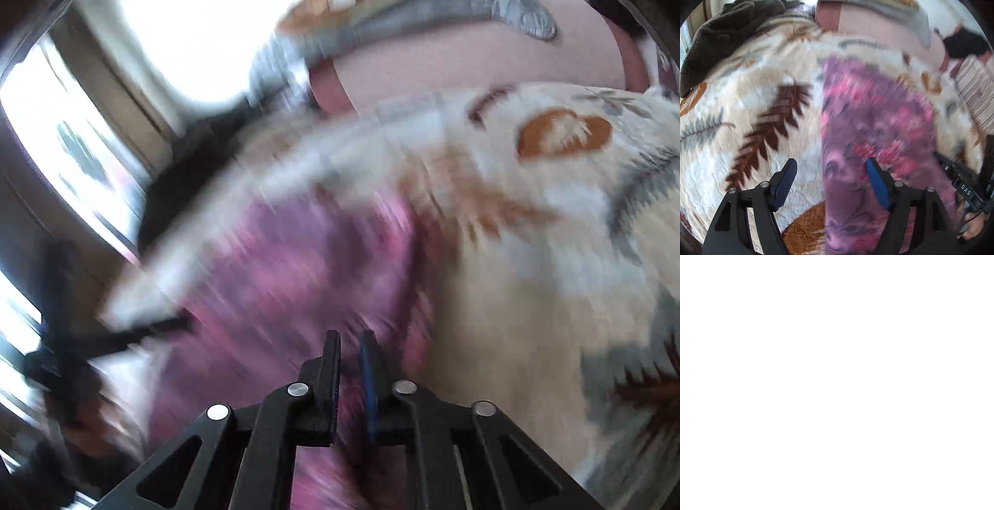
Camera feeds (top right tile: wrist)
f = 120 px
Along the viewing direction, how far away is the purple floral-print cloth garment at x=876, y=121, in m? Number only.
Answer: 0.126
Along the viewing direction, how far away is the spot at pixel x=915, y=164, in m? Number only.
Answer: 0.112
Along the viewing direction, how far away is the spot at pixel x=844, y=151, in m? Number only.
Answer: 0.104
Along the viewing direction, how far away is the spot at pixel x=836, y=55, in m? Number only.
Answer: 0.238
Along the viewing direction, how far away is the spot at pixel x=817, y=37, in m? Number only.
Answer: 0.270
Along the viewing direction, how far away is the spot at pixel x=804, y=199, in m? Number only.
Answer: 0.107
